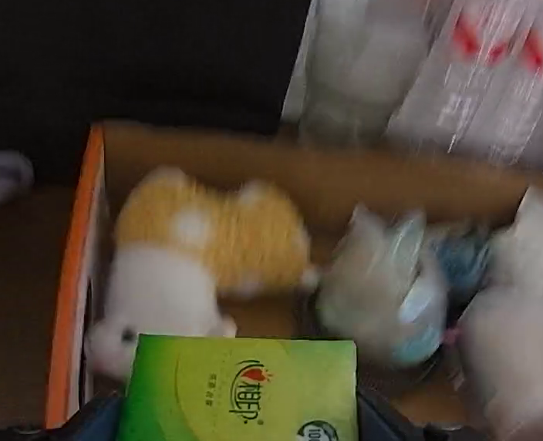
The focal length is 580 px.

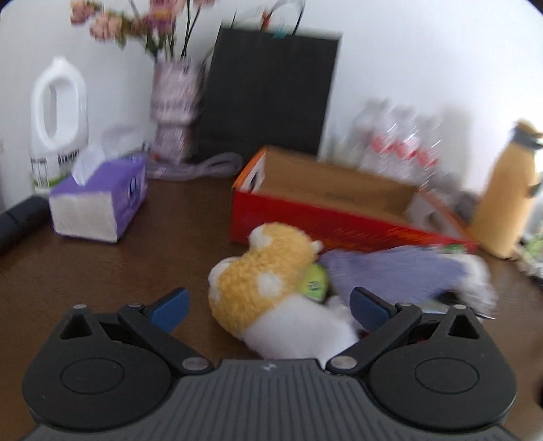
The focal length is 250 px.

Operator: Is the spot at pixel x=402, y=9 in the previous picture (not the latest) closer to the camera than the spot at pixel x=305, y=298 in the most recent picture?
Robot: No.
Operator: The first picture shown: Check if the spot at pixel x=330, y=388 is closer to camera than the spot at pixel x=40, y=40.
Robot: Yes.
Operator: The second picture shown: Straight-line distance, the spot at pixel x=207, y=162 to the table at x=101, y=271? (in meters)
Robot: 0.308 m.
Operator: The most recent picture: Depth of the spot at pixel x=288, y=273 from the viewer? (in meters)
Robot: 0.181 m.
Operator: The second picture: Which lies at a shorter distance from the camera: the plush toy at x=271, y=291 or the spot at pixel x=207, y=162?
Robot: The plush toy at x=271, y=291.
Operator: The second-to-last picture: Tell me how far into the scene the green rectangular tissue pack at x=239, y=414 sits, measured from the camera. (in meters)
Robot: 0.136 m.
